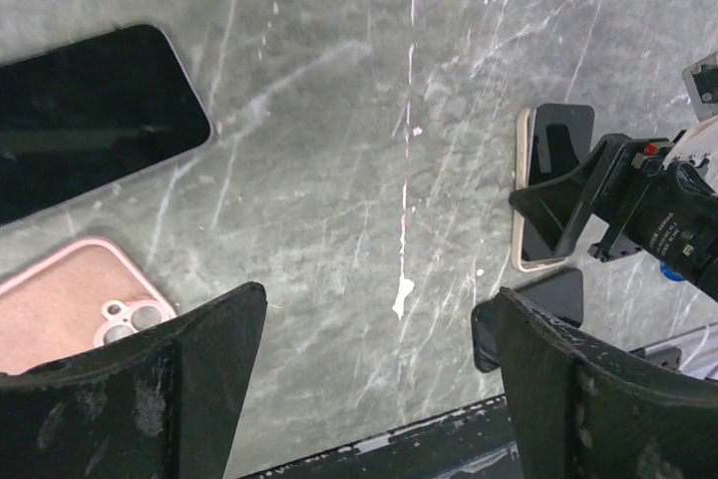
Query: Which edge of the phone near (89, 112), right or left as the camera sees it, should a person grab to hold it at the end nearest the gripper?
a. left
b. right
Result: b
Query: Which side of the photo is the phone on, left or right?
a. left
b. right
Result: a
